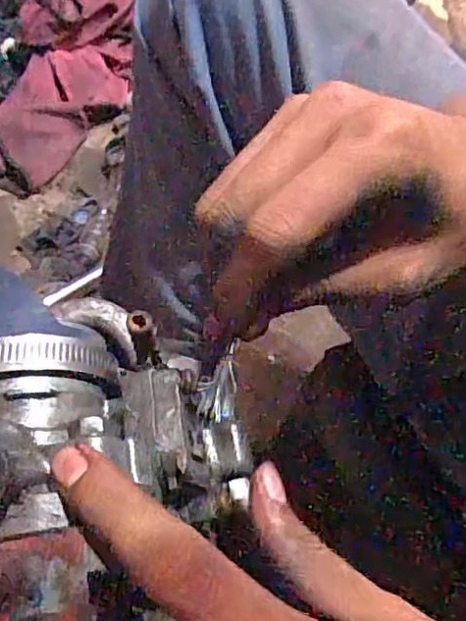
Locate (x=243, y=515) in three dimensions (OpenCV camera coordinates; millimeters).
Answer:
(2, 67, 199)

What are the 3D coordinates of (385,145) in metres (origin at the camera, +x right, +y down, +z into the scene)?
(0.044, -0.049, 0.194)

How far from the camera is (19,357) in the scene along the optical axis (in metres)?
0.20

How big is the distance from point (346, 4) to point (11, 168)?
24.38 inches

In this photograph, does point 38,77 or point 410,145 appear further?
point 38,77

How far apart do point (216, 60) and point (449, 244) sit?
25.7 cm

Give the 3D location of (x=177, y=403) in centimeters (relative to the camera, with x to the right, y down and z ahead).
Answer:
(-1.8, 2.9, 18.8)

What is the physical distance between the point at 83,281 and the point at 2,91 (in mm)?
408

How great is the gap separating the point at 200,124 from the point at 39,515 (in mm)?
361

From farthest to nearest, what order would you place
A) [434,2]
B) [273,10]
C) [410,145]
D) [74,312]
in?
1. [434,2]
2. [273,10]
3. [74,312]
4. [410,145]

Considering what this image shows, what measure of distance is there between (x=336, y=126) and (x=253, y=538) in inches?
5.25

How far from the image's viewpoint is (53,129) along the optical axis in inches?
35.78

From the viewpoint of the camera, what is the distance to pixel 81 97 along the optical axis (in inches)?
36.30

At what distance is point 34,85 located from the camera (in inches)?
34.96

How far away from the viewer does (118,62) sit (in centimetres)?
99.6

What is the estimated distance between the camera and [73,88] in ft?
3.01

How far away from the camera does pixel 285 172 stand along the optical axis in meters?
0.20

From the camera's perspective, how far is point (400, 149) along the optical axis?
19.5 centimetres

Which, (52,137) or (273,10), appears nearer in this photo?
(273,10)

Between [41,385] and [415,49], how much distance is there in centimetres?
34.7

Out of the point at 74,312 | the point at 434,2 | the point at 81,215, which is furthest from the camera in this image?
the point at 434,2

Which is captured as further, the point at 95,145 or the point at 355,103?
the point at 95,145

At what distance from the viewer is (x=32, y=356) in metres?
0.20
